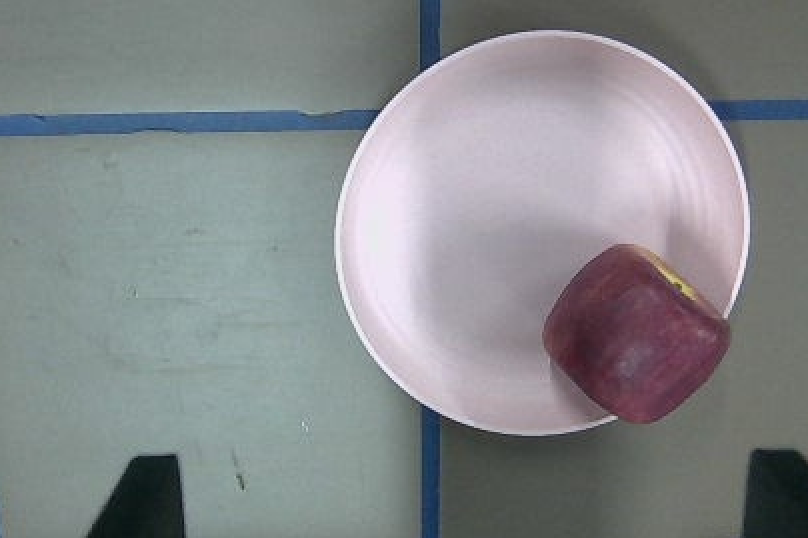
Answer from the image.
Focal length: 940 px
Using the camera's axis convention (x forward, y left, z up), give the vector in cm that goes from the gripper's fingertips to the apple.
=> (24.6, -9.2, 0.2)
